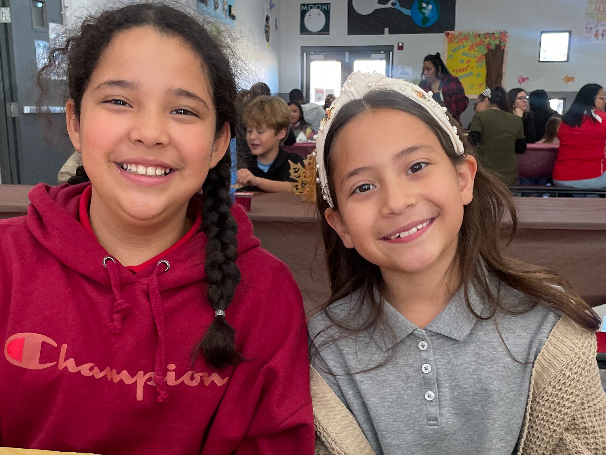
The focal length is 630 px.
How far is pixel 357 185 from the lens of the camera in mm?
1012

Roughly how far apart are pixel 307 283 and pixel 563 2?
9.40 m

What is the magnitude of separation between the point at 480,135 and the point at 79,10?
14.0ft

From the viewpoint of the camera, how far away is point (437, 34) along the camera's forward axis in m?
10.2

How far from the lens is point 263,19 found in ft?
31.1

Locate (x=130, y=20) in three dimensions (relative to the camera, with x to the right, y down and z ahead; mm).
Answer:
(-268, -321, 977)

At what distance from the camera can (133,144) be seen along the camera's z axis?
3.05 ft

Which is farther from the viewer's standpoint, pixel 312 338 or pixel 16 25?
pixel 16 25

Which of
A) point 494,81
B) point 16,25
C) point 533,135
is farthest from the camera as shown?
point 494,81

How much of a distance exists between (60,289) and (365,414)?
0.51m

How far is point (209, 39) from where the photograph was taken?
1.03 metres

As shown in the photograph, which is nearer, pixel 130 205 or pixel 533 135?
pixel 130 205

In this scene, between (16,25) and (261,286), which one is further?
(16,25)

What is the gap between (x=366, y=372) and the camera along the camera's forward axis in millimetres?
1012

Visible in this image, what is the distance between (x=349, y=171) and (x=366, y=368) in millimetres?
316

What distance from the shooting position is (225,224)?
1.04 m

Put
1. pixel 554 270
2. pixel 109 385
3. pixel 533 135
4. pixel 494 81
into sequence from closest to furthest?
pixel 109 385
pixel 554 270
pixel 533 135
pixel 494 81

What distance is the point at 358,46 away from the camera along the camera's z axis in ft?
34.9

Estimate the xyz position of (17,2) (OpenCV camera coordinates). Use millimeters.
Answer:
(-1919, -1511, 4216)

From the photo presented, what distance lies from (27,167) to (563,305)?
430 cm

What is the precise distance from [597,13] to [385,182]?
33.8 feet

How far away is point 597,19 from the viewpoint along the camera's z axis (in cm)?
976

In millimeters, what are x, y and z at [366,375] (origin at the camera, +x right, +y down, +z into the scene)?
(101, 235, 1011)
